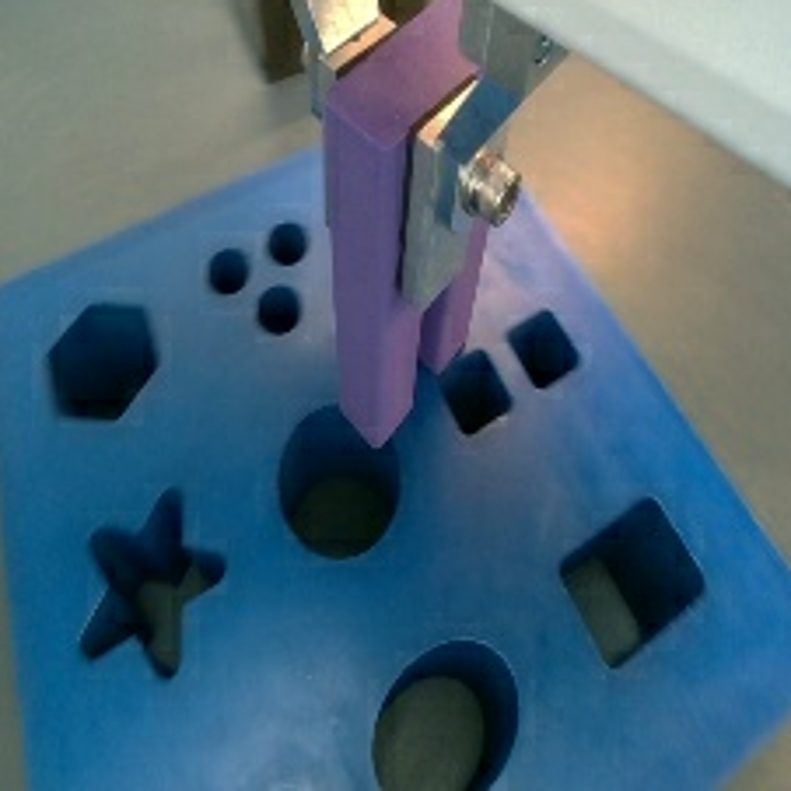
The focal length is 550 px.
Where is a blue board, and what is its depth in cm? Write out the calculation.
Location: (162, 414)
Edge pixels: (1, 472), (719, 472)
Apparent span = 719 - 1 = 718 px
True span: about 25.2 cm
Distance = focal length * true span / apparent span = 550 * 25.2 / 718 = 19.3 cm
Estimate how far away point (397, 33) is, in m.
0.13
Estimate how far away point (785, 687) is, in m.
0.17
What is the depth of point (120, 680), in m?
0.16
